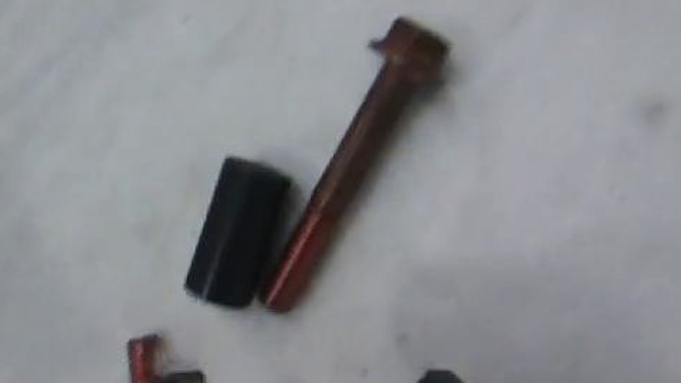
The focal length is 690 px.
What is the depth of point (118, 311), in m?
0.190
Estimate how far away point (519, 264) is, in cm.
16.4
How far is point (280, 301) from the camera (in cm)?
17.1
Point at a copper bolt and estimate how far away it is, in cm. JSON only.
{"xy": [356, 162], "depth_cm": 16.3}
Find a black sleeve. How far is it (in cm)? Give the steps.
Position in the image: (236, 247)
Endpoints: (218, 305), (264, 165)
Size in the image = √((264 - 218)² + (305 - 165)²) = 147 px
Actual size ≈ 3.6 cm
Distance from the camera = focal length × actual size / size in the image = 690 × 3.6 / 147 = 16.9 cm
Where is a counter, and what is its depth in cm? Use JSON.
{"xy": [582, 134], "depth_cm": 15.9}
